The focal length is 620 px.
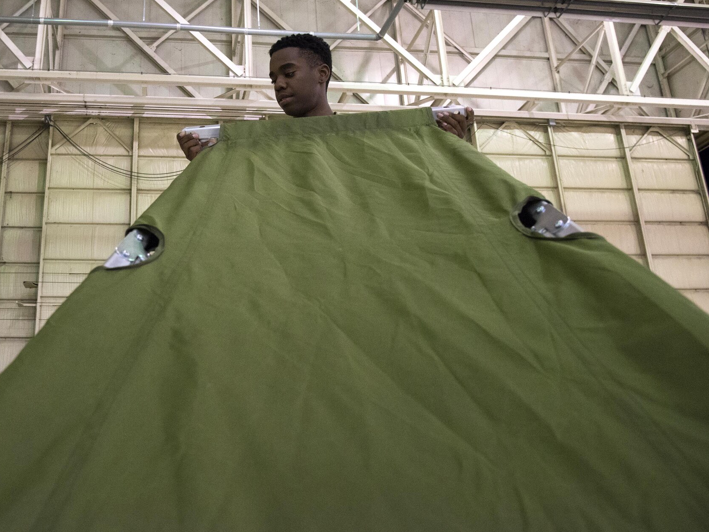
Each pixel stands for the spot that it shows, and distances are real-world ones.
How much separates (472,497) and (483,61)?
6.60 m

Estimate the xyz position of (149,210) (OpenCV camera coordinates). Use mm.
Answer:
(-362, -97, 1098)

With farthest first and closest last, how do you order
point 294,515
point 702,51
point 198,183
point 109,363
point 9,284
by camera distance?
point 702,51 → point 9,284 → point 198,183 → point 109,363 → point 294,515

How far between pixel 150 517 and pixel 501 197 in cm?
74

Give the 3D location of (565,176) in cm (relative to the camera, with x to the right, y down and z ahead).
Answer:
(271, -115, 784)

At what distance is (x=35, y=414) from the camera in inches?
30.1

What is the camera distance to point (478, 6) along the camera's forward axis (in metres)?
4.83

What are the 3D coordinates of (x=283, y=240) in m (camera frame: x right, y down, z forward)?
(-0.12, -0.04, 1.06)

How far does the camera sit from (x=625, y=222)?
7.78 m

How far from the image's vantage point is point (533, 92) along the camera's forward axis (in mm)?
6854

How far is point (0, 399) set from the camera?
0.77m

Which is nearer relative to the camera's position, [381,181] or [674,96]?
[381,181]

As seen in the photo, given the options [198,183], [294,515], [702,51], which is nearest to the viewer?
[294,515]

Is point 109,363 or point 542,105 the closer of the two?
point 109,363

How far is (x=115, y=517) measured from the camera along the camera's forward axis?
66cm

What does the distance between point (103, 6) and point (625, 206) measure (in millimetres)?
6983

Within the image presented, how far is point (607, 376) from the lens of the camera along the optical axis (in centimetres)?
78

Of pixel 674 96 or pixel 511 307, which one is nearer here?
pixel 511 307

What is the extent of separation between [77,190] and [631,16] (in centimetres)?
588

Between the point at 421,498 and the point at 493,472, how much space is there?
0.30 feet

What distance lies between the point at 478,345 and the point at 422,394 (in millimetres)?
116

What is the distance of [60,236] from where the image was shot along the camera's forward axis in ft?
22.3

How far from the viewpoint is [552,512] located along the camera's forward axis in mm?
662
